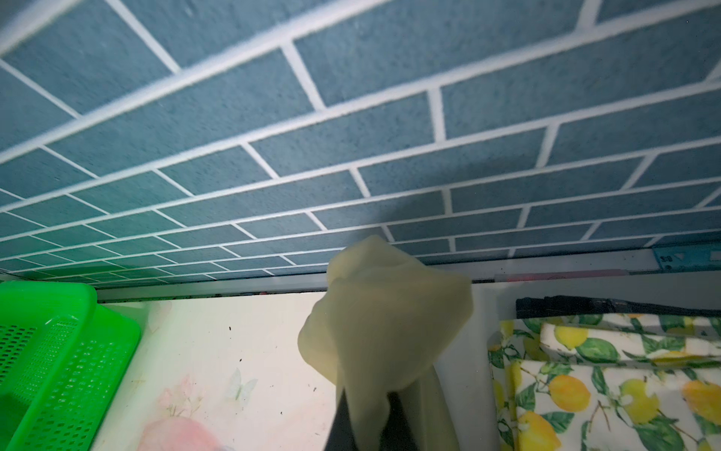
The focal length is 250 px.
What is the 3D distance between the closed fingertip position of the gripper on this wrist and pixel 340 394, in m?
0.011

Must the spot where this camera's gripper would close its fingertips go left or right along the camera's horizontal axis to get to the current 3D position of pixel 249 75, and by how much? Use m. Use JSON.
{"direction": "left", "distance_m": 0.059}

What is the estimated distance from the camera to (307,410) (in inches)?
11.18

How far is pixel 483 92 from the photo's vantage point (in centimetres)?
13.1

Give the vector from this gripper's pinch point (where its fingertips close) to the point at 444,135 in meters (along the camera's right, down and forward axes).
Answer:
(0.050, -0.105, 0.060)

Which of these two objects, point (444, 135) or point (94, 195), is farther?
point (94, 195)

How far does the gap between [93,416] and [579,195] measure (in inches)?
24.92

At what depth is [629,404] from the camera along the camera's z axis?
0.164 meters

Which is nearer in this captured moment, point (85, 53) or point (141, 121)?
point (85, 53)

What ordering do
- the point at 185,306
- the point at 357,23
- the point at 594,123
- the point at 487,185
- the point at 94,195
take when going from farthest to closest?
the point at 185,306 > the point at 94,195 > the point at 487,185 > the point at 594,123 > the point at 357,23

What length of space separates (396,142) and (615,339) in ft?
0.658

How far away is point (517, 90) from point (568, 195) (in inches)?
4.38

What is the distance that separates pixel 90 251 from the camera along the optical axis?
0.361m

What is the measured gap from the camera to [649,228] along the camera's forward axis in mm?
225

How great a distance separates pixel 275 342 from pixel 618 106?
37.7cm

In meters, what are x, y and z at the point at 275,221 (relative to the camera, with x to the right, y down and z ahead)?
(-0.087, -0.010, 0.255)

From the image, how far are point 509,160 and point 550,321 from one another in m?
0.127

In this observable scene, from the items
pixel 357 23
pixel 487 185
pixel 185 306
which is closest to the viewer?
pixel 357 23

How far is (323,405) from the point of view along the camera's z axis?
280mm

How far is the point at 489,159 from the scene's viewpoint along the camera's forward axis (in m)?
0.169

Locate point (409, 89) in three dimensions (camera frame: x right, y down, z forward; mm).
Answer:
(24, -69, 132)

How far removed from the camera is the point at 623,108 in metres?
0.133

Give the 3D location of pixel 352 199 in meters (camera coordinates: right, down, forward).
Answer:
(-0.008, -0.025, 0.217)

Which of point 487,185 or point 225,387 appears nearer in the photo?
point 487,185

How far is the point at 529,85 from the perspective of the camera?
12.7 centimetres

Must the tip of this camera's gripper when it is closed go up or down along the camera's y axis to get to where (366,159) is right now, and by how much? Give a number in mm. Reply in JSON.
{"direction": "up", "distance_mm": 97}

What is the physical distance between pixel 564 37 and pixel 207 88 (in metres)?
0.175
